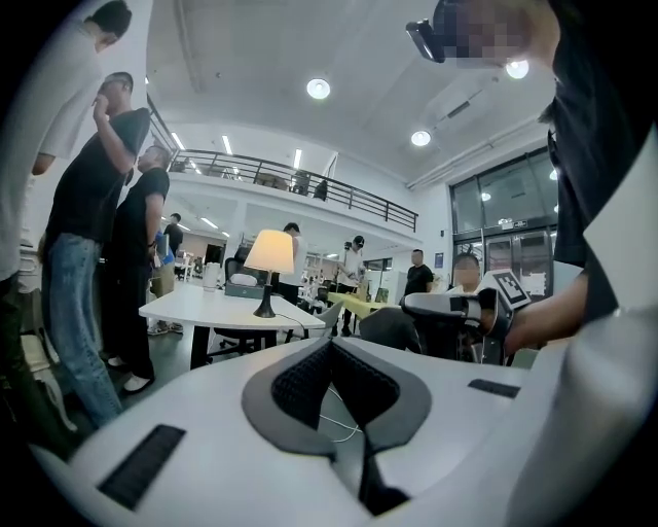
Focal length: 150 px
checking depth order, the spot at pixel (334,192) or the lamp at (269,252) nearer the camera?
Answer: The lamp at (269,252) is in front.
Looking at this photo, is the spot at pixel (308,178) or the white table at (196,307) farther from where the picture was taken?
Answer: Farther: the spot at pixel (308,178)
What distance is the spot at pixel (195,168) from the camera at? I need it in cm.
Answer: It's 294.6 cm away.
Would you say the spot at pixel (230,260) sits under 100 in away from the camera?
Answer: Yes.
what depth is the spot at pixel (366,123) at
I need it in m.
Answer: Depth: 3.496 m.
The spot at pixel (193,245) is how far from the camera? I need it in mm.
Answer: About 4693 mm.
